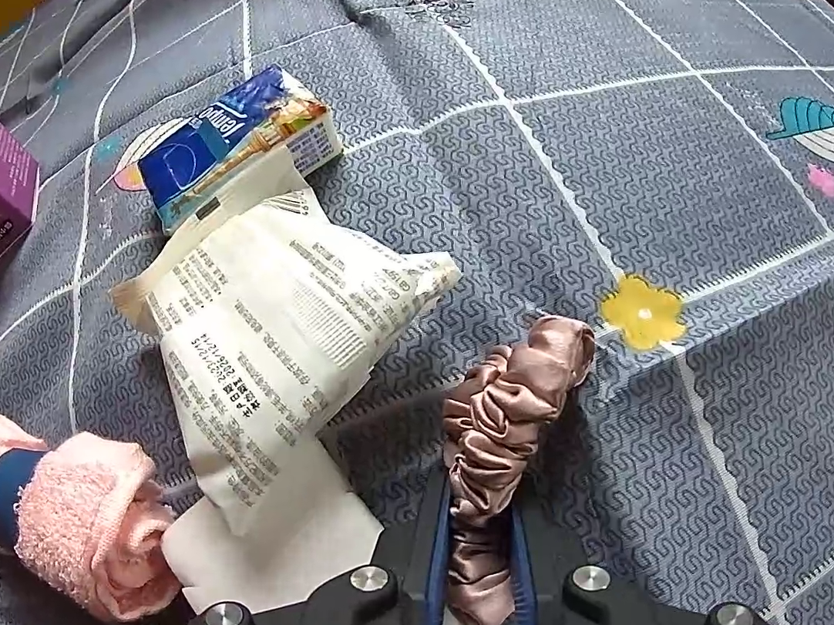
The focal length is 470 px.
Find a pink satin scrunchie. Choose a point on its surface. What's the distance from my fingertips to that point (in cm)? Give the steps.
Where the fingertips would meet: at (482, 491), depth ≈ 12.9 cm
Pink satin scrunchie: at (505, 417), depth ≈ 10.9 cm
Ahead = object depth - fingertip depth = 10.9 - 12.9 = -2.0 cm
Right of the fingertips ≈ 0.5 cm
Down from the fingertips ≈ -2.3 cm
Distance = sqrt(ahead^2 + right^2 + down^2) = sqrt((-2.0)^2 + 0.5^2 + (-2.3)^2) = 3.1 cm
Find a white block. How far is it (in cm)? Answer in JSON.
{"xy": [277, 545], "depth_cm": 10.1}
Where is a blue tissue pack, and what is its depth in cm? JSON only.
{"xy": [235, 147], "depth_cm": 14.0}
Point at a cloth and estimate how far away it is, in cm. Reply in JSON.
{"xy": [759, 209], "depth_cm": 15.4}
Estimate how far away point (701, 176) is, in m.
0.159
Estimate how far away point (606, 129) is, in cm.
16.8
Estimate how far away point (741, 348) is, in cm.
13.1
